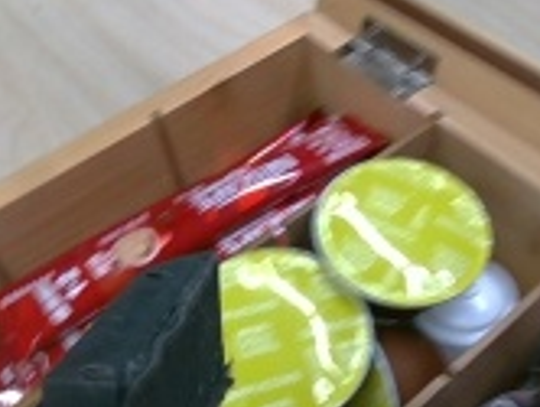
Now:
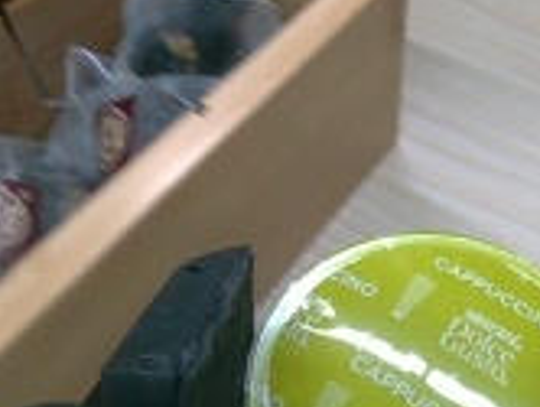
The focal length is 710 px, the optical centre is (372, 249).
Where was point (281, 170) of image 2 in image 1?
out of view
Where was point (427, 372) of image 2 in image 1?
out of view
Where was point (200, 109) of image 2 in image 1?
out of view
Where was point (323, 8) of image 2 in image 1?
out of view
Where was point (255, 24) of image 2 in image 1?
out of view
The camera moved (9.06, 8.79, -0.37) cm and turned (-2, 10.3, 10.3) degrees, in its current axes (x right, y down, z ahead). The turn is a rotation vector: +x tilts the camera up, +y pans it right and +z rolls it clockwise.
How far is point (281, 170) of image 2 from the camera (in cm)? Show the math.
In image 1: out of view, so can't triangulate
Depth ≈ 19.6 cm
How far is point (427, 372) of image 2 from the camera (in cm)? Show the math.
In image 1: out of view, so can't triangulate
Depth ≈ 8.5 cm
